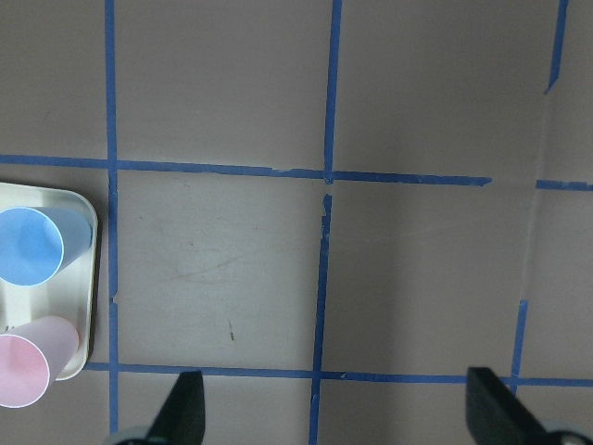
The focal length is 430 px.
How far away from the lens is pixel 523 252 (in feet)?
1.64

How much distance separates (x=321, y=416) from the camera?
52.0cm

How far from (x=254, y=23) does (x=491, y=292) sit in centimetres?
40.4

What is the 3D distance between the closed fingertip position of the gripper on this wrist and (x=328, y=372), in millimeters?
373

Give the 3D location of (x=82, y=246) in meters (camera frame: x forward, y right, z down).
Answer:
(0.449, -0.227, 0.023)

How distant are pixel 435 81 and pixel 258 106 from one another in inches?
7.74

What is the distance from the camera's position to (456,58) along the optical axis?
46.8cm

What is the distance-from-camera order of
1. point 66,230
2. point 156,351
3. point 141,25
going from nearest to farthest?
point 66,230, point 141,25, point 156,351

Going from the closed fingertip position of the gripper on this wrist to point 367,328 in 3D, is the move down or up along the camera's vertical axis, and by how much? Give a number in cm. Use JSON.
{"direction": "down", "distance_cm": 6.6}

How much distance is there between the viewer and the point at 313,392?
51.6 cm

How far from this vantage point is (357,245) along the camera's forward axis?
493mm

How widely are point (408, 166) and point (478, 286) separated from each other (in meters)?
0.16

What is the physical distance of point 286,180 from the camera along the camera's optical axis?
48.1cm

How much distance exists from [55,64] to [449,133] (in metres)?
0.43

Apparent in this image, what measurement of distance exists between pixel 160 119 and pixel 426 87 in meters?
0.29

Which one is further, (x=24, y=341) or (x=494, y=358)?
(x=494, y=358)

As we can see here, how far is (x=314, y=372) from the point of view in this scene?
1.681 feet

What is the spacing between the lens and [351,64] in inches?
18.35

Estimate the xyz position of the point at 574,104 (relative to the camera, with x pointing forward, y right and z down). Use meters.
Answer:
(0.478, 0.308, -0.134)

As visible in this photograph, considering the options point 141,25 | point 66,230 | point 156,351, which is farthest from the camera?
point 156,351

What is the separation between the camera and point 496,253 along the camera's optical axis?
49.8 centimetres

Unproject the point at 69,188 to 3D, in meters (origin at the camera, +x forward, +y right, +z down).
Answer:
(0.476, -0.254, -0.039)

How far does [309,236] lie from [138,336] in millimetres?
231

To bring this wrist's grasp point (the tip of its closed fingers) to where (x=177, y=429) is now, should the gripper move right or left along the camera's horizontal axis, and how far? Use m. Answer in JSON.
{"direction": "left", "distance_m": 0.045}

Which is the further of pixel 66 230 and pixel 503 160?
pixel 503 160

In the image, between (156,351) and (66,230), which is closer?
(66,230)

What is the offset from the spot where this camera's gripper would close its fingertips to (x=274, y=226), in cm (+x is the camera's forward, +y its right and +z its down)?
(32.8, -4.0, -5.5)
